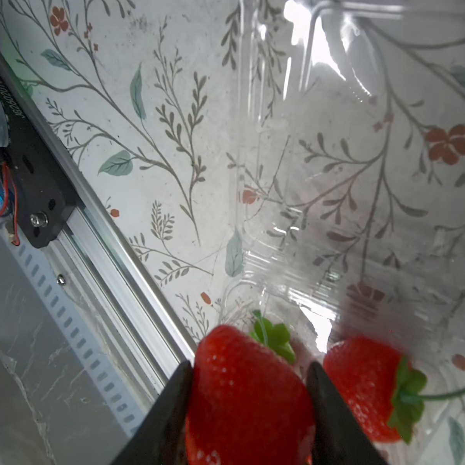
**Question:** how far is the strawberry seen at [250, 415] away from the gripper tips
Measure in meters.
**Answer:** 0.026m

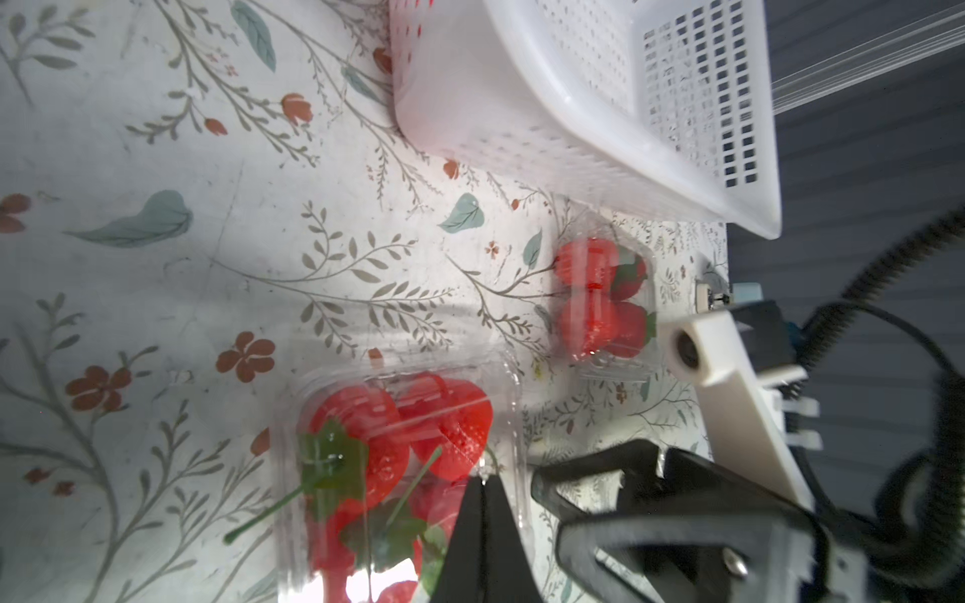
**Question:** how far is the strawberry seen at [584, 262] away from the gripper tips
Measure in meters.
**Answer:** 0.158m

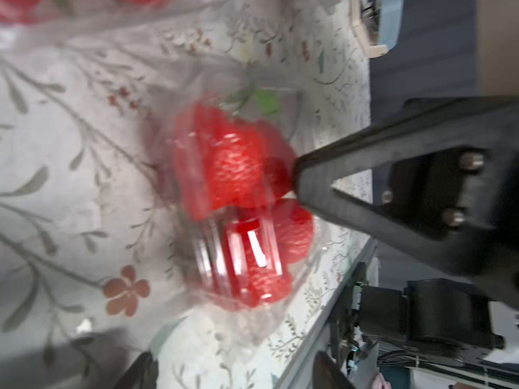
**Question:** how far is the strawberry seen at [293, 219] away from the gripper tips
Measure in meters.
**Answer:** 0.061m

